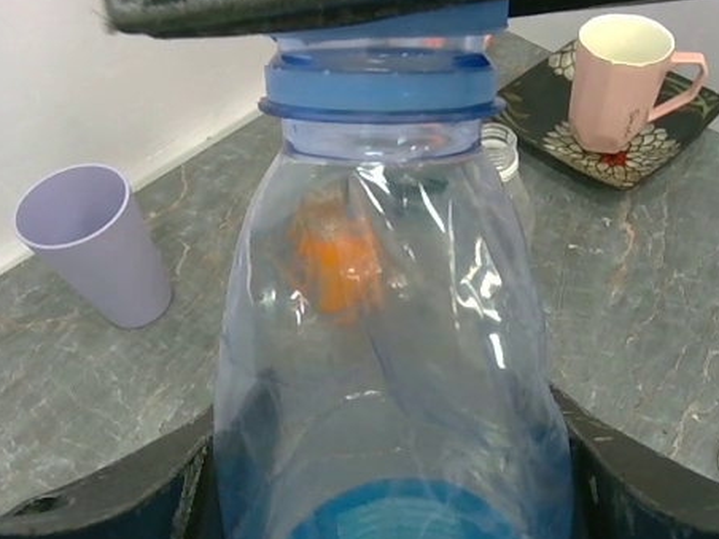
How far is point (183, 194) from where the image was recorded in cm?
67.0

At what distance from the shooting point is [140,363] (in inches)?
21.42

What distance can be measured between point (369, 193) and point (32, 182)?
64.1 centimetres

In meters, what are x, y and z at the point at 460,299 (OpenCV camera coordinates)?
(0.014, 0.004, 0.086)

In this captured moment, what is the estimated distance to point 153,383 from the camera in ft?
1.738

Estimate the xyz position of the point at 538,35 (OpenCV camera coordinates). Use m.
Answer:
(0.228, -0.297, 0.793)

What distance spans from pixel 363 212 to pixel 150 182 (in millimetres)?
649

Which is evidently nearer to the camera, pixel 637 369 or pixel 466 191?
pixel 466 191

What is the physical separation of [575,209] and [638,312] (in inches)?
5.03

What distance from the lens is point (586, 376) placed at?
484mm

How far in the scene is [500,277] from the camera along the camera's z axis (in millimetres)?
89

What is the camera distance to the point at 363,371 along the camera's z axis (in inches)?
3.36

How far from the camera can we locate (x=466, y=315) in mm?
86

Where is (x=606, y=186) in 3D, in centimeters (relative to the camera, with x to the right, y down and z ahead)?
(24.6, -8.2, 60.8)

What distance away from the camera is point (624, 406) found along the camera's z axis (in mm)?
464

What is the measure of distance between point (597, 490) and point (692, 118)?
2.161 ft

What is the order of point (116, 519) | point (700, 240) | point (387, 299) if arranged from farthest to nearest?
point (700, 240)
point (387, 299)
point (116, 519)

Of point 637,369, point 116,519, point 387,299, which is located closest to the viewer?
point 116,519

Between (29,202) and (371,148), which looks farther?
(29,202)

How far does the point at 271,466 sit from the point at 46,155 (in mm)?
634

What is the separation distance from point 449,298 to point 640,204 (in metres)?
0.571

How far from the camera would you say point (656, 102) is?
25.00 inches

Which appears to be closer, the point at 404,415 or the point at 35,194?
the point at 404,415
